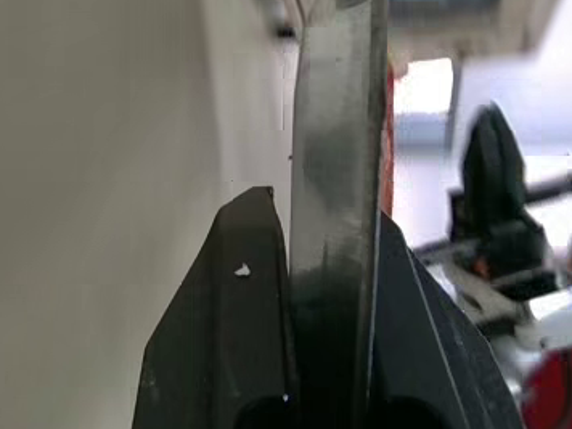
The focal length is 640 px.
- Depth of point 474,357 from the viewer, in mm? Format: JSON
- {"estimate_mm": 68}
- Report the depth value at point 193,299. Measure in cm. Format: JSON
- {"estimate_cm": 7.2}
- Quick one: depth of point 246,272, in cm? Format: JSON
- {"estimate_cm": 7.3}
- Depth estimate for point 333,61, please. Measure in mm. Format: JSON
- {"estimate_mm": 69}
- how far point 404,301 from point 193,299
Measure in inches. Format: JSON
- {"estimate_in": 0.9}
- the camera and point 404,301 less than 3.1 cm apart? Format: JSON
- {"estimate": false}
